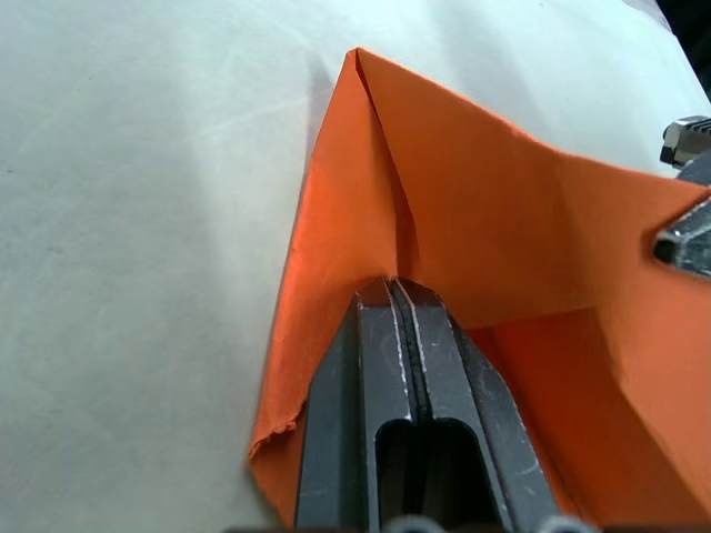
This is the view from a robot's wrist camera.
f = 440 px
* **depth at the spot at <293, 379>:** 8.1 centimetres
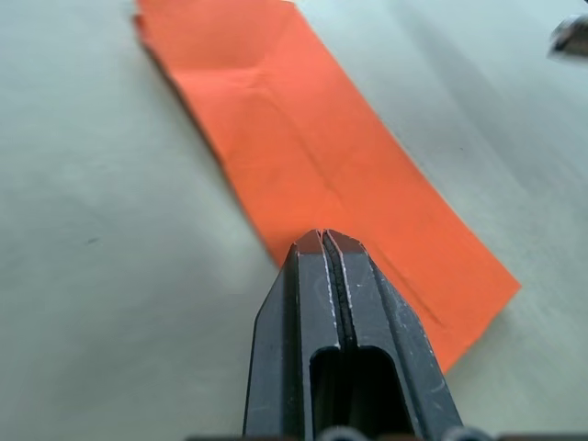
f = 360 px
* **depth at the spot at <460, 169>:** 14.5 centimetres
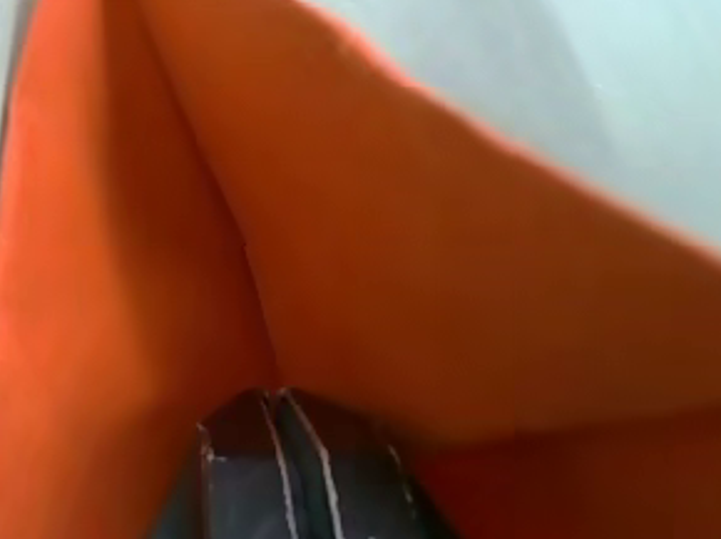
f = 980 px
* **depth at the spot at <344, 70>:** 9.3 centimetres
